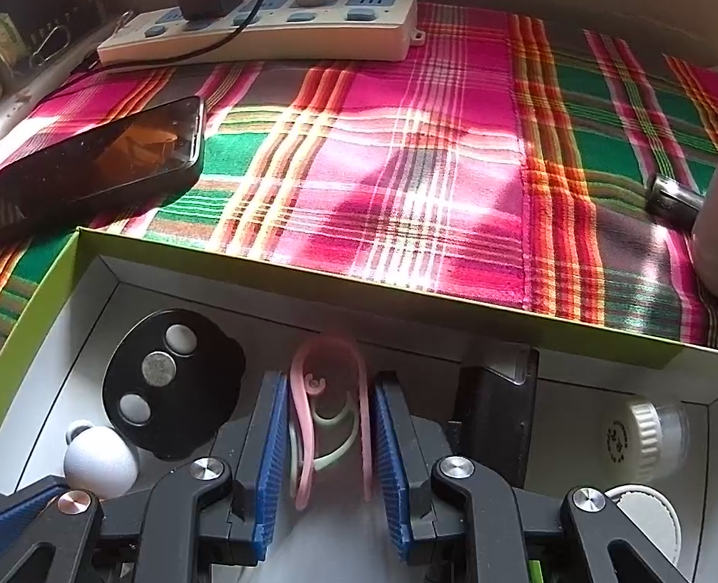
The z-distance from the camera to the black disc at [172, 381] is 4.6 in.
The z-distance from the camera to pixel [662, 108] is 8.6 in.
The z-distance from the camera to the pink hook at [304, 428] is 4.4 in.
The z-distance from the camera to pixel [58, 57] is 13.7 in.
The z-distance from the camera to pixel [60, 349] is 5.4 in.
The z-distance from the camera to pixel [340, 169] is 7.6 in.
